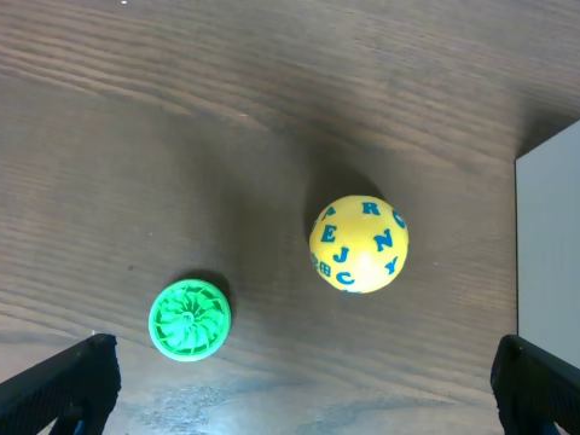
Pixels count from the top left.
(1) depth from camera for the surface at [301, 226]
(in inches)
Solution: Approximately 11.9 inches
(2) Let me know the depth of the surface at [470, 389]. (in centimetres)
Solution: Approximately 28.0 centimetres
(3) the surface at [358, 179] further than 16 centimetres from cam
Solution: Yes
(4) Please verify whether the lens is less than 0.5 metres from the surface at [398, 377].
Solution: Yes
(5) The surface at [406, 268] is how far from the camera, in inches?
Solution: Approximately 11.8 inches
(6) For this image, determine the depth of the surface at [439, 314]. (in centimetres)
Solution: Approximately 29.2 centimetres
